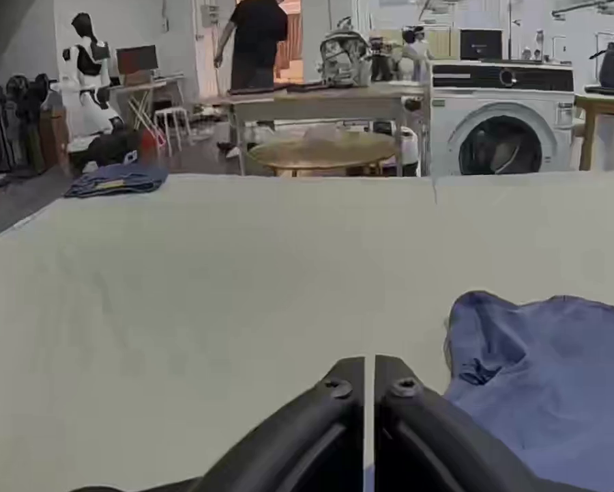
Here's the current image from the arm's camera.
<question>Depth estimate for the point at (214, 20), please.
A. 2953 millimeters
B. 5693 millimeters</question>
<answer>B</answer>
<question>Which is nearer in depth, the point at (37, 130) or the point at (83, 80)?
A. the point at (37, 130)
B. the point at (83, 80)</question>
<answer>B</answer>
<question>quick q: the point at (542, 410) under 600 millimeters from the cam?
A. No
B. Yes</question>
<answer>B</answer>
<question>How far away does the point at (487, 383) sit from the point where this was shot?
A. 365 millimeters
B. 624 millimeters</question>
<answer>A</answer>
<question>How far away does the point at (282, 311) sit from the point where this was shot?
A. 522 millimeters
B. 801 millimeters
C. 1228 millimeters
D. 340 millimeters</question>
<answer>A</answer>
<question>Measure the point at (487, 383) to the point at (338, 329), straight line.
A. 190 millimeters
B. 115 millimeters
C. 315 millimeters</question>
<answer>A</answer>
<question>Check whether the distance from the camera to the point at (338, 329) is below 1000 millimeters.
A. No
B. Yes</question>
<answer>B</answer>
